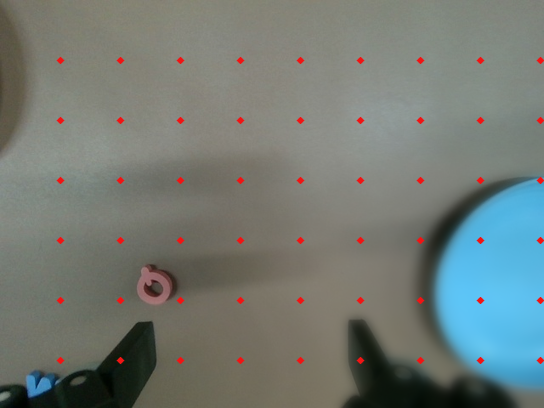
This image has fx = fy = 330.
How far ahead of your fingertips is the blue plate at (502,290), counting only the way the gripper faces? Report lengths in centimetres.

about 14.1 cm

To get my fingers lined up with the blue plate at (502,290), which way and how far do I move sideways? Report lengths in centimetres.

23.0 cm right

